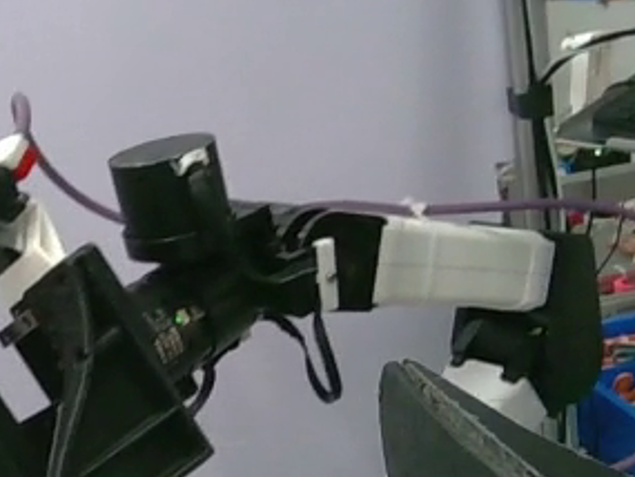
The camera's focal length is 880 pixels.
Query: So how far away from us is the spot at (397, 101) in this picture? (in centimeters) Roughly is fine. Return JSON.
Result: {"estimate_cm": 81}
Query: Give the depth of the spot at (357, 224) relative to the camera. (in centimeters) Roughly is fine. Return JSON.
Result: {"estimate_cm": 50}
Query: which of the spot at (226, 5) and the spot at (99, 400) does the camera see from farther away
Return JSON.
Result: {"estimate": "spot at (226, 5)"}
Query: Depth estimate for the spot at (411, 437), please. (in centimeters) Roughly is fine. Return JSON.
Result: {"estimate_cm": 13}
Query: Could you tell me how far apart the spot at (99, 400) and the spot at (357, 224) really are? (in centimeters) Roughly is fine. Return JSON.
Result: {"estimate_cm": 21}
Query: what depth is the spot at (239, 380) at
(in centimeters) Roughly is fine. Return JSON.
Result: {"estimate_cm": 86}
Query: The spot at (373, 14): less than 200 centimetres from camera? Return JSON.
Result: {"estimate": true}
